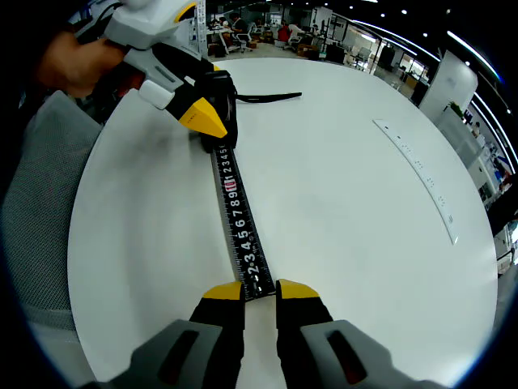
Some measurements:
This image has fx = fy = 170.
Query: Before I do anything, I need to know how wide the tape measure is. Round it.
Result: 1 in
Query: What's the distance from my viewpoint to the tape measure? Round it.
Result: 5 in
